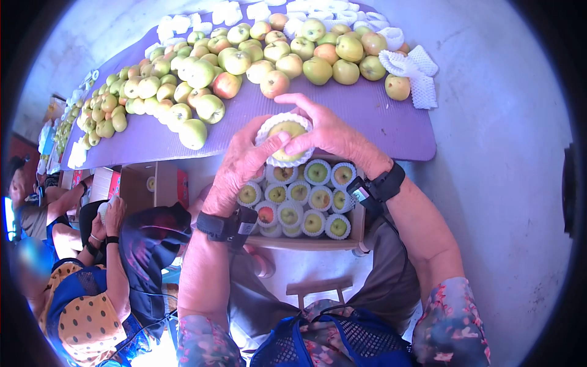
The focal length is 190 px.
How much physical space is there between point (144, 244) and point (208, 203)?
0.324 m

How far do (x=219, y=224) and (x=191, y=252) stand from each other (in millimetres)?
66

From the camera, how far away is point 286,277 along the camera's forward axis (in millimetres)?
705

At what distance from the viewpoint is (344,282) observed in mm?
678

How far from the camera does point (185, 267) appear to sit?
8.93 inches

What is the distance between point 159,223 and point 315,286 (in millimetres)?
607

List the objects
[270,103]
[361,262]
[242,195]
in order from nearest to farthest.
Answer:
1. [270,103]
2. [242,195]
3. [361,262]

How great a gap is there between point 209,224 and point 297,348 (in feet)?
0.700

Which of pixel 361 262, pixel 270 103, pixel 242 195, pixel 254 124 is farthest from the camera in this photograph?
pixel 361 262

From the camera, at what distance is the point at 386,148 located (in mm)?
343

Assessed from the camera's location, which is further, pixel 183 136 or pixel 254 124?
pixel 183 136

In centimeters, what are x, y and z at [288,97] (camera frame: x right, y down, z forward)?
(-0.5, -13.8, 25.6)

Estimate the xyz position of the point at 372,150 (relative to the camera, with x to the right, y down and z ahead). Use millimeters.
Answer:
(106, -52, 226)

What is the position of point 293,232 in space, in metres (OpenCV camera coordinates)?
(0.006, 0.145, 0.625)

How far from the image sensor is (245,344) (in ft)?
0.936

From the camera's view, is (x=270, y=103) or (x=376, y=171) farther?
(x=270, y=103)

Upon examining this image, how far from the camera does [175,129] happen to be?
32.8 cm

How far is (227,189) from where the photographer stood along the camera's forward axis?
0.234 m

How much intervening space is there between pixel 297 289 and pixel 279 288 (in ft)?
0.245

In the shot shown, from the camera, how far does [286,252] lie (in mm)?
724

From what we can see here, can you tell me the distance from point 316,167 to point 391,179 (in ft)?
1.208

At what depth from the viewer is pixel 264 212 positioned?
0.587 metres
